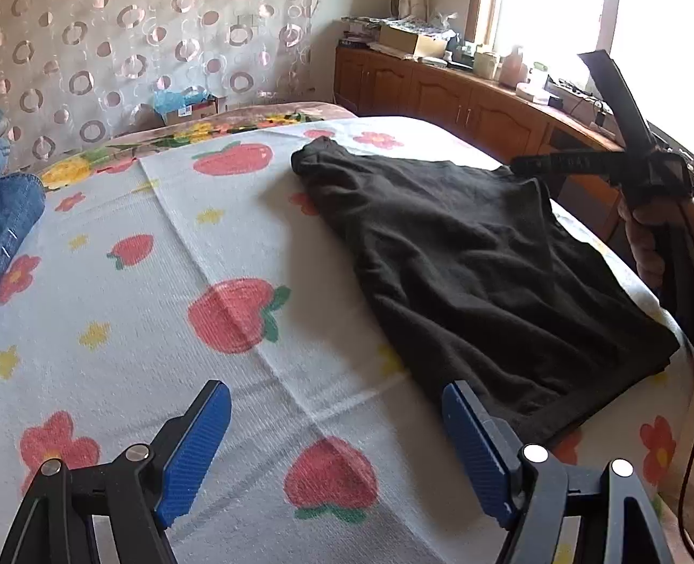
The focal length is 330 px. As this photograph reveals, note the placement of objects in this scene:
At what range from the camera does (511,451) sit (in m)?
0.069

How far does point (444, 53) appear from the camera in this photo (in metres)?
1.451

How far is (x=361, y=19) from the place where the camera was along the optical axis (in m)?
1.590

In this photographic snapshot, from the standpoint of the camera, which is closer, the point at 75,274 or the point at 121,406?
the point at 121,406

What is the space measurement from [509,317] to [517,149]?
130.9 centimetres

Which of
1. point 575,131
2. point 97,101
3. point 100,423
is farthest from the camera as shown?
point 97,101

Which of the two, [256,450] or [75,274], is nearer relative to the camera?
[256,450]

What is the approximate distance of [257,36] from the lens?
1502 mm

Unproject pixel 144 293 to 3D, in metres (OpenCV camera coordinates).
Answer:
(-0.114, 0.005, 0.164)

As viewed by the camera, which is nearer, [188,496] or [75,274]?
[188,496]

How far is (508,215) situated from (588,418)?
0.163 metres

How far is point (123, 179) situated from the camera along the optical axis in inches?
10.17

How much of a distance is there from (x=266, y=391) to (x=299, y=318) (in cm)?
4.3

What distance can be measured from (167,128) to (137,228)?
46.22 inches

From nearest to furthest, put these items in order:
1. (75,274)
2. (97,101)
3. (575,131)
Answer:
(75,274), (575,131), (97,101)

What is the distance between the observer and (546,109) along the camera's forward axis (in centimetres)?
104.7

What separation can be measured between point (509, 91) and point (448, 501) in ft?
5.111

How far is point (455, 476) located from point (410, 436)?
0.086ft

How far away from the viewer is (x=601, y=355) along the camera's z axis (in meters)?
0.154

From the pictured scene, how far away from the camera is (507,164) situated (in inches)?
48.79

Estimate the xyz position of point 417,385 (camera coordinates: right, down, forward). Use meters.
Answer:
(0.032, 0.046, 0.144)

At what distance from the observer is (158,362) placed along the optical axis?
135 mm

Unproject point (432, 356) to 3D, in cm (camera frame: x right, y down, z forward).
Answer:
(3.9, 3.3, 14.5)
